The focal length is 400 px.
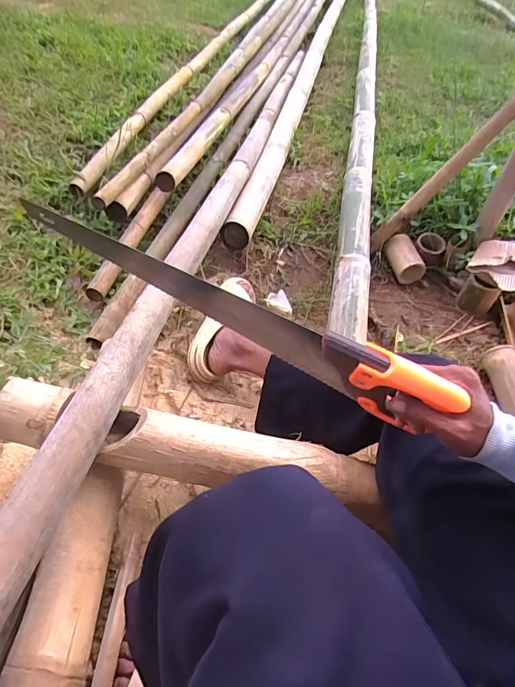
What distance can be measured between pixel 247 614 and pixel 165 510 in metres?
0.495

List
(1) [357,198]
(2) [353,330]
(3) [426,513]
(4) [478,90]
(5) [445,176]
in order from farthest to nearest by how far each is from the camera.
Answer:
1. (4) [478,90]
2. (1) [357,198]
3. (5) [445,176]
4. (2) [353,330]
5. (3) [426,513]

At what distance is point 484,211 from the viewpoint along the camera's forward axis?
39.34 inches

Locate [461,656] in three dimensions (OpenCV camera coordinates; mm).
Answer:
(182, 280, 361)

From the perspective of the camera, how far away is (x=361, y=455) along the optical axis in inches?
29.22

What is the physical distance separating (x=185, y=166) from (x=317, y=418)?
781 mm

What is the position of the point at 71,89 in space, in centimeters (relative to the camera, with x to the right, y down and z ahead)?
(-66.8, -91.2, 145.1)

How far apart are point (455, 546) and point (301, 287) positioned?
0.742m

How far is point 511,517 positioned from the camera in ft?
1.379

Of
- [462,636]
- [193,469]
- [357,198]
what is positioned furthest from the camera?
[357,198]

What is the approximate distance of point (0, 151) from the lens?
1237 millimetres

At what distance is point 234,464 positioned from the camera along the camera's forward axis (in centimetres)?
57.0

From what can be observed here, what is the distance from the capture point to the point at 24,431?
0.538m

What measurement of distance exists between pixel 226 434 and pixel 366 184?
2.873ft

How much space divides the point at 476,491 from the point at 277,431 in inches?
13.97

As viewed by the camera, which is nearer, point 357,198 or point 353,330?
point 353,330

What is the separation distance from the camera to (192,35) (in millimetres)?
1883

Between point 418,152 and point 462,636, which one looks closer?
point 462,636

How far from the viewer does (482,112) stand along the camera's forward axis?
155.6cm

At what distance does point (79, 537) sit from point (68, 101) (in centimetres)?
146.4

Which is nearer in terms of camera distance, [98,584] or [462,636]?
[462,636]

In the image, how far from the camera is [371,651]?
18.4cm

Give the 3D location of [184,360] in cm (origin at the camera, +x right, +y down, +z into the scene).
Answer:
(-15.4, 3.6, 84.8)
